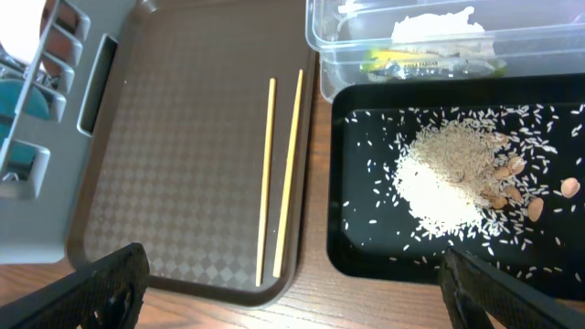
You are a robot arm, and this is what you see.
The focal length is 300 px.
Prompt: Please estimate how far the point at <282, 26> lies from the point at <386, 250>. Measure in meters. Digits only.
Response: 0.302

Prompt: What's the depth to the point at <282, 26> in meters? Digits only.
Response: 0.388

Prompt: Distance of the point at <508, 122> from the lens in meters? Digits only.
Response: 0.293

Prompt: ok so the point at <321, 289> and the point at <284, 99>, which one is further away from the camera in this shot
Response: point at <284, 99>

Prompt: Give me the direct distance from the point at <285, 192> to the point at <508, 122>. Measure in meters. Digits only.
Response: 0.237

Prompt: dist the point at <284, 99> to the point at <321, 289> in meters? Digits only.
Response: 0.217

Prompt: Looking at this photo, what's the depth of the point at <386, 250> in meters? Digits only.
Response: 0.291

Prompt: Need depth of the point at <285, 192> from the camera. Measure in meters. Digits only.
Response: 0.326

